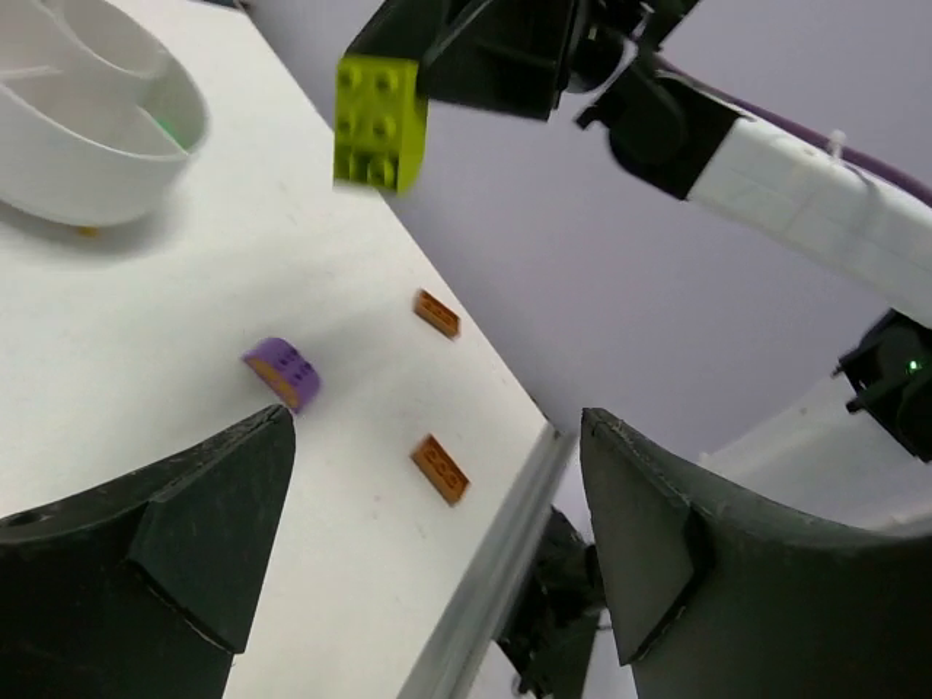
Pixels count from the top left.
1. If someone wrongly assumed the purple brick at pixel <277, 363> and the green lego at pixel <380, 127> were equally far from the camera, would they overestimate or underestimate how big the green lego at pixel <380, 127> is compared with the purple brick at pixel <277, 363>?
overestimate
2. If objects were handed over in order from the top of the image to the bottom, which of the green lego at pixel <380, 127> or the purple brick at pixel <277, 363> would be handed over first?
the green lego
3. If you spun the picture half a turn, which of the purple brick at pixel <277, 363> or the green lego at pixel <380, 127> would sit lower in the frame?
the green lego
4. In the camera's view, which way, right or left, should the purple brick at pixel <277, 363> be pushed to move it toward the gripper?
right
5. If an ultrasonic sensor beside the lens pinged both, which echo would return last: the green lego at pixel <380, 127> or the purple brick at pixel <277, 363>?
the purple brick
